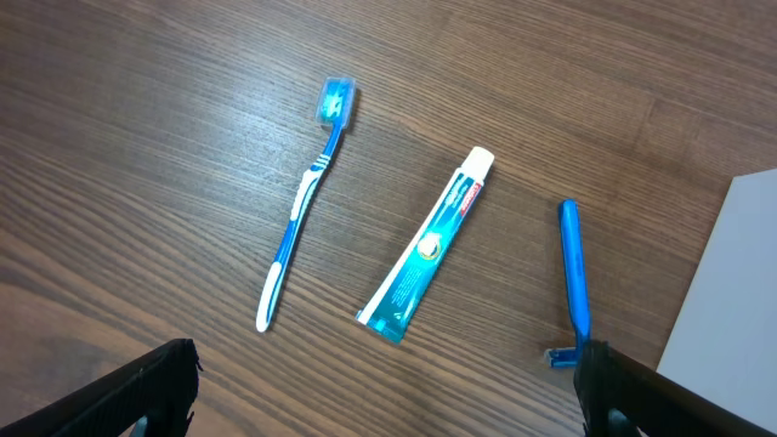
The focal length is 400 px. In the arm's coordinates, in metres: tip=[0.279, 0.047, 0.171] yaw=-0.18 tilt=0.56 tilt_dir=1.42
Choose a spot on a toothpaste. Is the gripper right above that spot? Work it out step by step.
Toothpaste: at (386, 313)
Where the gripper would land: (392, 295)
Gap right in the picture ≈ -0.004 m
Gap up in the picture ≈ -0.012 m
Picture right, in the arm's axes = (cos(yaw), sin(yaw)) = (cos(-0.18), sin(-0.18)) = (0.984, -0.179)
Picture up, in the arm's axes = (-sin(yaw), cos(yaw)) = (0.179, 0.984)
Move = gap right × picture right + gap up × picture up = -0.004 × (0.984, -0.179) + (-0.012) × (0.179, 0.984) = (-0.006, -0.011) m
Target = tip + move = (0.279, 0.047) + (-0.006, -0.011) = (0.273, 0.036) m
Length of the move = √((-0.006)² + (-0.011)²) = 0.013 m
Lined up (within 0.02 m)? 0.013 < 0.02, so yes
